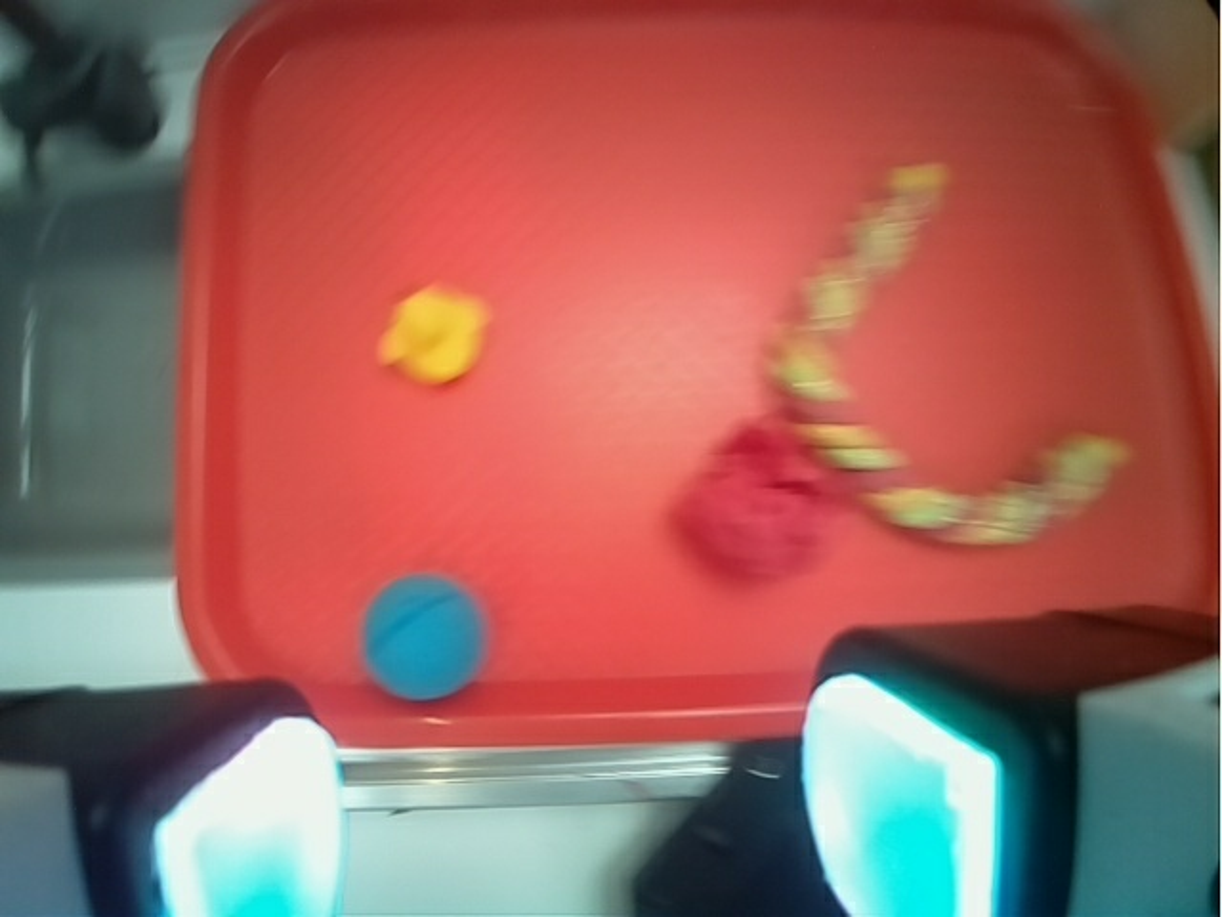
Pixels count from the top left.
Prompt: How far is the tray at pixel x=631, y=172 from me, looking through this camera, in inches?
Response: About 9.6 inches.

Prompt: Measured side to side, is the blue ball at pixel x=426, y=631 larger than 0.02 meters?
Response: Yes.

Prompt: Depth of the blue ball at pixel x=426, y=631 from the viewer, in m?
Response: About 0.194 meters.

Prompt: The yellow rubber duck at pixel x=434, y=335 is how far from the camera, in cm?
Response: About 22.0 centimeters.

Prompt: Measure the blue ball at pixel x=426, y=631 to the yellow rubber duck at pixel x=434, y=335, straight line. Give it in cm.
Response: About 10.1 centimeters.

